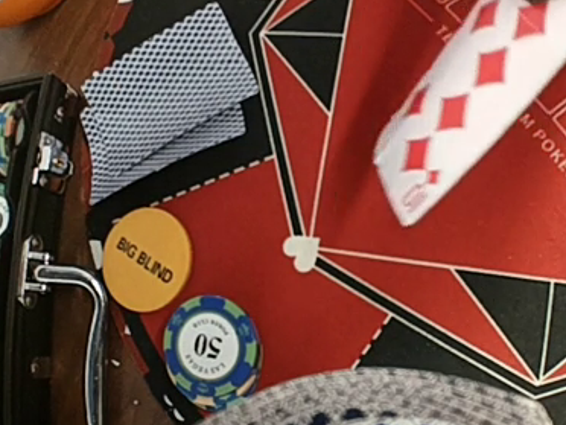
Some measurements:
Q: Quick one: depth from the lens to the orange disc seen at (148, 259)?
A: 23.2 cm or so.
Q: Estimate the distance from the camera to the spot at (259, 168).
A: Somewhere near 22.9 cm.
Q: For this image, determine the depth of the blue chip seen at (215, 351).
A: It's roughly 19.3 cm from the lens.
